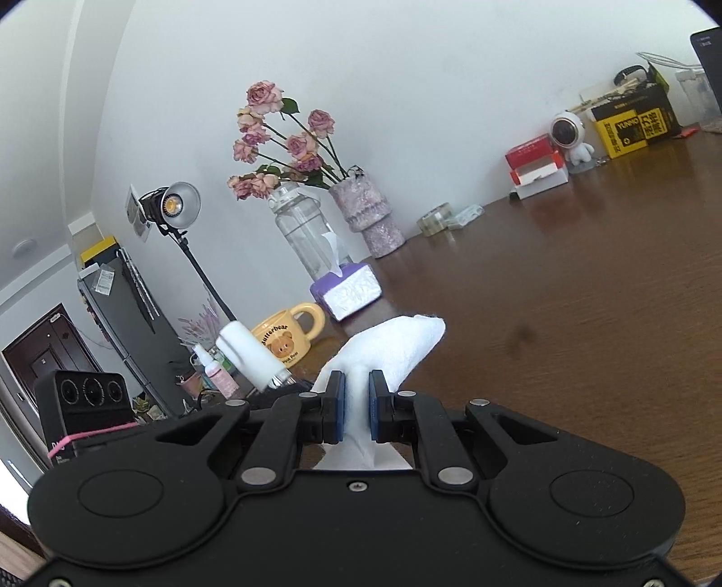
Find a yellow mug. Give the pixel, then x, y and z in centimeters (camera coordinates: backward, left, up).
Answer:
[289,336], at (-53.7, 10.9, -6.5)

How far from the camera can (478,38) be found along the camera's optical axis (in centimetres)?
56.0

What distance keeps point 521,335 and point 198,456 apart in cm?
27.1

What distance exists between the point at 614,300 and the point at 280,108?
0.70 m

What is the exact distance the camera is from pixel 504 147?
0.68 meters

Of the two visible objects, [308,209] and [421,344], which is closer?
[421,344]

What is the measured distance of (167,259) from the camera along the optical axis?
1889 millimetres

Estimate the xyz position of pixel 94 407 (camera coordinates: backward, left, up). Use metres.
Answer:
(-0.179, 0.189, -0.080)

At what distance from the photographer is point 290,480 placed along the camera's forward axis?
55 millimetres

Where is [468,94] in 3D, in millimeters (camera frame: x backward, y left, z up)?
(-653, -263, 471)

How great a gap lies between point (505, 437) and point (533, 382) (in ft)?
0.56

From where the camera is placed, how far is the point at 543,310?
0.892ft

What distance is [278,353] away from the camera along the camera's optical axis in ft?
1.73

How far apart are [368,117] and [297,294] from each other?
30.30 inches

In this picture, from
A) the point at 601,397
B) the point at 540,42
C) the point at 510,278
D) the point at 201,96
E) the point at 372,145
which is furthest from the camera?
the point at 201,96

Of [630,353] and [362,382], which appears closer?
[362,382]

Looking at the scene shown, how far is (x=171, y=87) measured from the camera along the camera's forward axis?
1.12 m

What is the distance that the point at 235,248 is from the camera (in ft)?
4.66

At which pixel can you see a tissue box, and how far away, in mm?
[349,293], 578 mm
